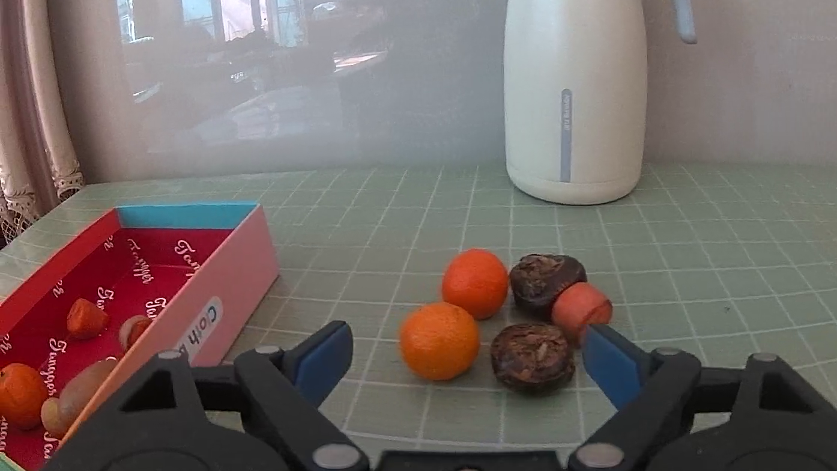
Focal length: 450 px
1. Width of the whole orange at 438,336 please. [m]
Roughly 0.038 m.
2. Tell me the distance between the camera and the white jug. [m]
Roughly 0.320 m.
